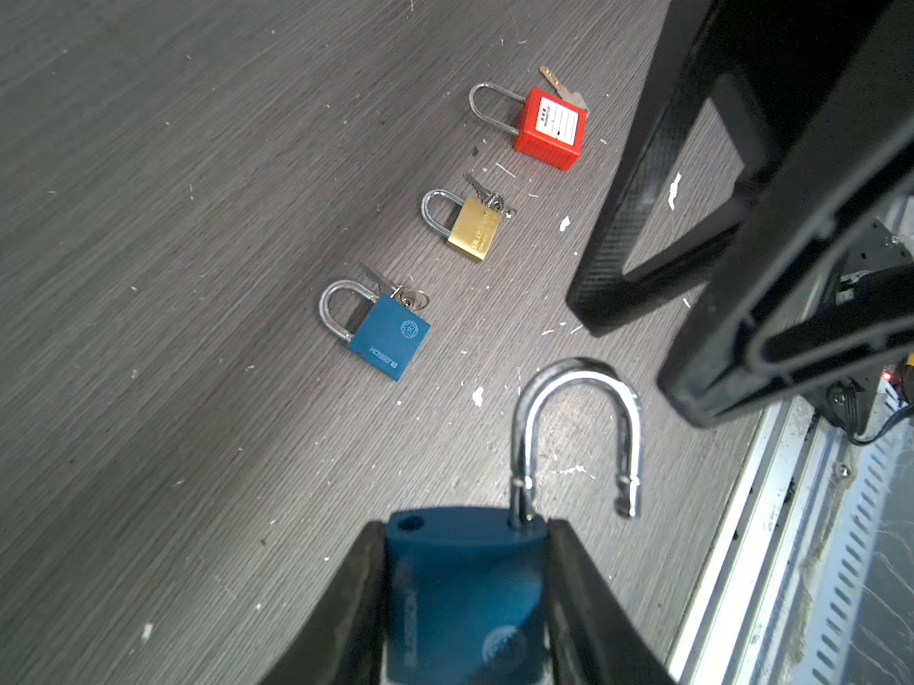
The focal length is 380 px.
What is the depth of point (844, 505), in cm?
30.1
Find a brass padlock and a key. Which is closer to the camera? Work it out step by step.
Brass padlock: pixel (485, 210), depth ≈ 26.0 cm
Key: pixel (573, 98), depth ≈ 31.0 cm
Compare the depths: 26.0 < 31.0
Closer to the camera: brass padlock
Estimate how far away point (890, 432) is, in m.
0.329
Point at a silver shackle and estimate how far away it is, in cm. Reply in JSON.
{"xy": [581, 369], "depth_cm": 9.2}
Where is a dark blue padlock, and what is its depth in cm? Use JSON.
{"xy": [466, 555], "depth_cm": 8.1}
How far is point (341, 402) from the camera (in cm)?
22.2
